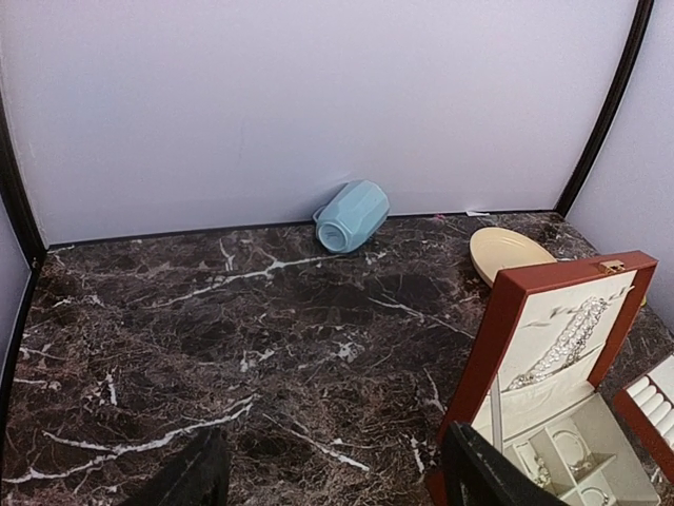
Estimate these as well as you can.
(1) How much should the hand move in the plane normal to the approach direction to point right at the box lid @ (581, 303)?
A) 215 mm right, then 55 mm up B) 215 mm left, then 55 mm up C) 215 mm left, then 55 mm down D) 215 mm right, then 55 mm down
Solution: D)
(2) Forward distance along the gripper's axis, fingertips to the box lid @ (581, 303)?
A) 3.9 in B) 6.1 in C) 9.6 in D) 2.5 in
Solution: B)
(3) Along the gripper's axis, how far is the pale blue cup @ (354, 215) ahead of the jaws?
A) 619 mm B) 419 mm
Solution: B)
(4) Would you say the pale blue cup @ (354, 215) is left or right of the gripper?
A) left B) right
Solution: B)
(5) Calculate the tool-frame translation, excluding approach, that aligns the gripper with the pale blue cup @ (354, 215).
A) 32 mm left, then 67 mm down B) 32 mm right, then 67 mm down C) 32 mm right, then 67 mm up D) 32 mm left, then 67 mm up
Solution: B)
